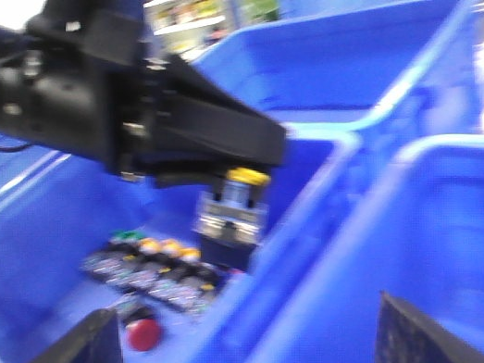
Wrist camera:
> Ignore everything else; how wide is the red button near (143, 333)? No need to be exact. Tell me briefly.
roughly 35 millimetres
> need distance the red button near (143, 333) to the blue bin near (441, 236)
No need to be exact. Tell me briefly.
317 millimetres
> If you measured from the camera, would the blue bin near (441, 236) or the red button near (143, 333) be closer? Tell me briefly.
Should be the blue bin.
